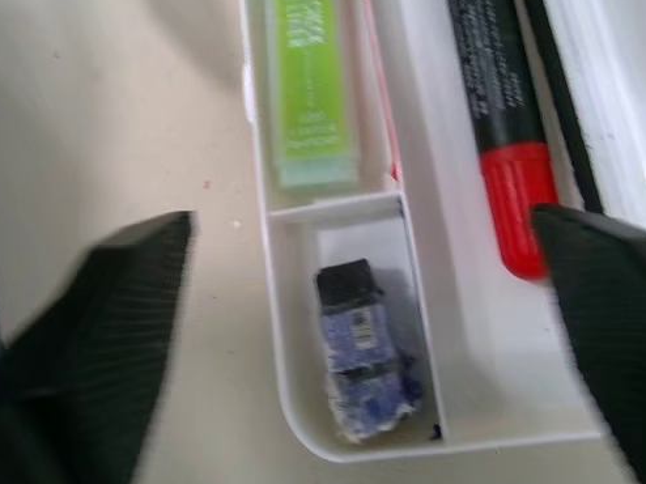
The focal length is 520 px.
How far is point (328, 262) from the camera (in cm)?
15.9
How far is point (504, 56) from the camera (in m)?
0.145
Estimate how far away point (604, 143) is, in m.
0.136
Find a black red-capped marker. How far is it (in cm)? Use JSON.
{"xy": [491, 64], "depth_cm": 14.7}
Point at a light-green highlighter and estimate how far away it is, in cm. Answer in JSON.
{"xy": [301, 37], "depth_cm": 15.6}
